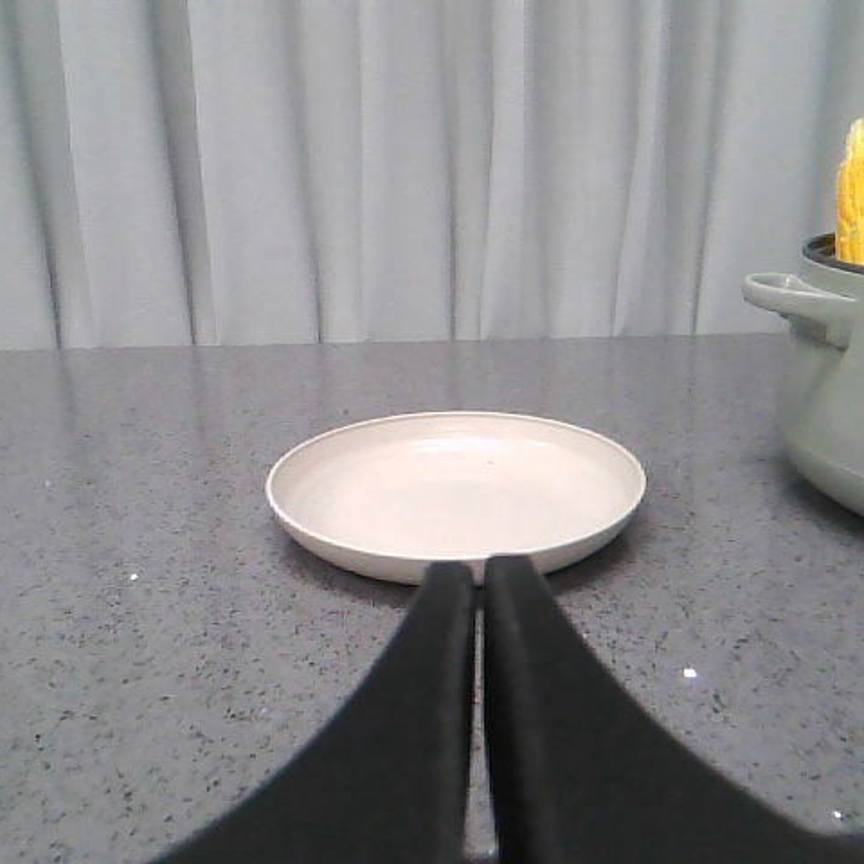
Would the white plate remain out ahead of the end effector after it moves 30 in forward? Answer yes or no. no
